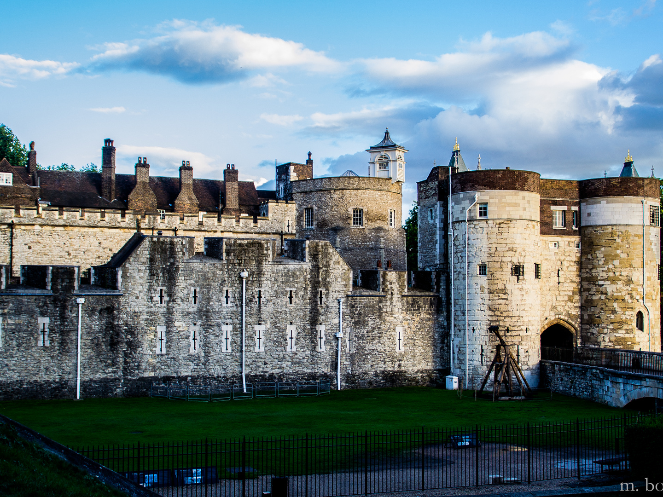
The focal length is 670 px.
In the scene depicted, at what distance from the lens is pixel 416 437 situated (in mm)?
23899

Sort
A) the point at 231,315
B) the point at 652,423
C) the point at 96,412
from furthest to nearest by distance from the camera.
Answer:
the point at 231,315
the point at 96,412
the point at 652,423

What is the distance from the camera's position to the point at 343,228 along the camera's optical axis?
46904 mm

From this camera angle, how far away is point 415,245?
68.7m

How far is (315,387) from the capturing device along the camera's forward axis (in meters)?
34.1

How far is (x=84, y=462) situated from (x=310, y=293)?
1957 centimetres

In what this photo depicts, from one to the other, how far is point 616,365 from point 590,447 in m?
11.3

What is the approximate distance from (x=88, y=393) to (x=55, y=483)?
1735cm

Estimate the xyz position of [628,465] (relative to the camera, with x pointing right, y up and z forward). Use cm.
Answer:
(903, -659, 2038)

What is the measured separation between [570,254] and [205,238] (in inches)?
801

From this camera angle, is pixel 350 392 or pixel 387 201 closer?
pixel 350 392

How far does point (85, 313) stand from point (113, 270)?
242cm

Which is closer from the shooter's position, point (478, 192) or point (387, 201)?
point (478, 192)

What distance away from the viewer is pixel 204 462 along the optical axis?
1998 centimetres

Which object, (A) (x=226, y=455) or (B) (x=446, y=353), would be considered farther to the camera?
(B) (x=446, y=353)

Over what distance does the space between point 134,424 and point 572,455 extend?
1557cm

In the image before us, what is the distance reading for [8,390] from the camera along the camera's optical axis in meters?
28.5

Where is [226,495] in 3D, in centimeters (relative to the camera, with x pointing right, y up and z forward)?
(-271, -640, 1735)

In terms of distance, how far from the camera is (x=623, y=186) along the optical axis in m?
37.1

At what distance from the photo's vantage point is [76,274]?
30340 mm

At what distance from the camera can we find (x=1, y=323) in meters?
28.7

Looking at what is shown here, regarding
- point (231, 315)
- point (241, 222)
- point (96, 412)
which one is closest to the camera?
point (96, 412)

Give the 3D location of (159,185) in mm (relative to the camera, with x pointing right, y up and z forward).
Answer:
(-12689, 4637, 49531)
